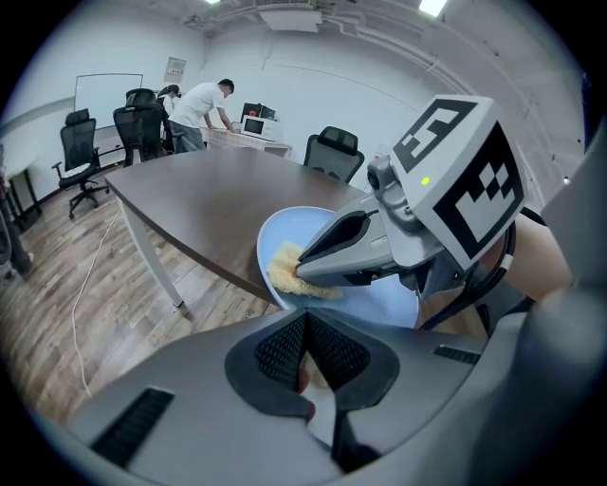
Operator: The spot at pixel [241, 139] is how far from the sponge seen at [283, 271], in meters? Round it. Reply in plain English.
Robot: I get 2.15m.
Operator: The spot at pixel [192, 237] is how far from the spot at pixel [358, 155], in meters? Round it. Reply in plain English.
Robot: I get 1.43m.
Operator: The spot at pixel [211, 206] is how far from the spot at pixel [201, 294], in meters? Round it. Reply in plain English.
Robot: I get 0.89m.
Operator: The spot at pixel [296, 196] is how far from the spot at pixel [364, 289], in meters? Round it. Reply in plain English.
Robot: I get 0.30m.
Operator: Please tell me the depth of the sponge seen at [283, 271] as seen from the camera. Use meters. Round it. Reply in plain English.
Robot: About 0.15m.
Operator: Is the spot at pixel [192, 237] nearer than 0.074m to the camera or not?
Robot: No
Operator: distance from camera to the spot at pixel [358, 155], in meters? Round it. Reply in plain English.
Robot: Roughly 1.17m from the viewpoint.
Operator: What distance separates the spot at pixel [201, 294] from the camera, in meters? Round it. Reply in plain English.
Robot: It's roughly 0.81m from the lens.
